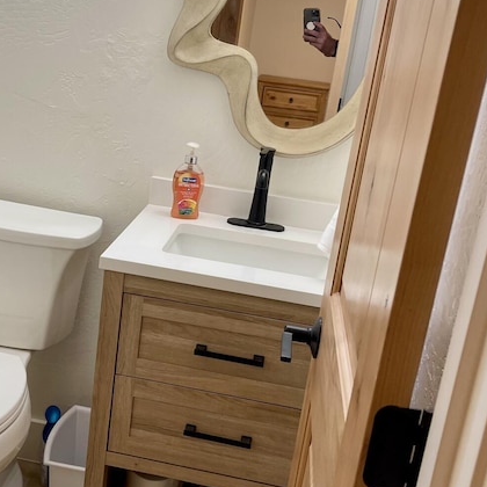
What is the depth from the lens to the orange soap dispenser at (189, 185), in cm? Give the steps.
Edges: (191, 141), (184, 220)
Actual size parallel to the image plane ≈ 20.5 cm
Apparent size = √((191 - 184)² + (220 - 141)²) = 79 px
Focal length ≈ 730 px
Depth = focal length · actual size / apparent size = 730 · 20.5 / 79 = 189.4 cm
